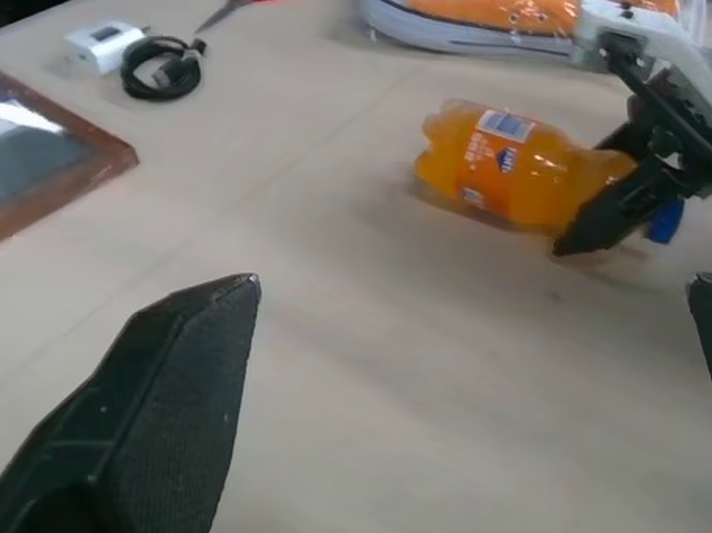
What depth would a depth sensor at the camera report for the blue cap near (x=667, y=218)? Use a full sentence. The picture puts the blue cap near (x=667, y=218) at a depth of 12.1 inches.
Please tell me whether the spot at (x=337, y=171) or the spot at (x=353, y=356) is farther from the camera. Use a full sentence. Between the spot at (x=337, y=171) and the spot at (x=353, y=356), the more distant from the lens is the spot at (x=337, y=171).
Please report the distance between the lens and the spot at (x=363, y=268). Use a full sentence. In camera coordinates, the spot at (x=363, y=268) has a depth of 13.5 inches.
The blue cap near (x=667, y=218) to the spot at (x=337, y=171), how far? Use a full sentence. From the blue cap near (x=667, y=218) to the spot at (x=337, y=171) it is 8.1 inches.
